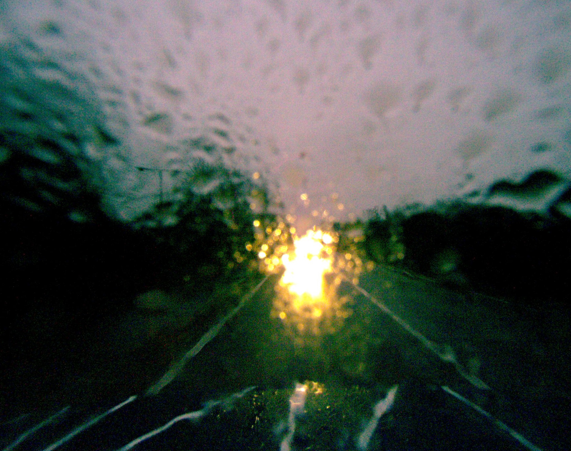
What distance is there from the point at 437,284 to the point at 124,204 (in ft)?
55.0

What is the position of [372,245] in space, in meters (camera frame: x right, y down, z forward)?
(11.99, 2.73, 37.56)

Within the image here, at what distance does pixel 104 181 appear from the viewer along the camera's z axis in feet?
61.5

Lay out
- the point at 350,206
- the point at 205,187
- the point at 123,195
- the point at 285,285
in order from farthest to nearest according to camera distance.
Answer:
the point at 205,187, the point at 123,195, the point at 285,285, the point at 350,206

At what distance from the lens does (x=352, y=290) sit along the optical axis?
904 centimetres

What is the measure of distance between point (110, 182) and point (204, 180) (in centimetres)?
4091

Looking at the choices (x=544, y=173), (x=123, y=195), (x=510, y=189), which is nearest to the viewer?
(x=123, y=195)

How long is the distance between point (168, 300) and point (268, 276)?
5.87 meters

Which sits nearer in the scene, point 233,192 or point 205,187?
point 205,187

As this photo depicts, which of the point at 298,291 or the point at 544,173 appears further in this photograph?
the point at 544,173

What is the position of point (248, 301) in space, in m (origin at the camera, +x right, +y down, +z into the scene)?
(-1.08, 2.23, 8.20)

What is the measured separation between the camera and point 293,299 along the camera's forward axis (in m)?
8.06

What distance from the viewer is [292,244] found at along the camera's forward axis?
213 ft

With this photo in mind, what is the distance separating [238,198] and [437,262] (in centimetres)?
5736

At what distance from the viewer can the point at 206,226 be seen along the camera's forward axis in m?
35.1

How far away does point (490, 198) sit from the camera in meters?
31.1

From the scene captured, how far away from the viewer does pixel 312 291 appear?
30.6 ft

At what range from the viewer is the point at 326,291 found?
9132 mm

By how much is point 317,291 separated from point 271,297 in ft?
5.20

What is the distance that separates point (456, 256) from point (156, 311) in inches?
680

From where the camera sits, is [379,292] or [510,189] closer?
[379,292]

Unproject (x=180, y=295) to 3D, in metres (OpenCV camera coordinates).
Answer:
(-3.81, 2.60, 10.40)

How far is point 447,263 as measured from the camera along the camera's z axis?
17.4 meters
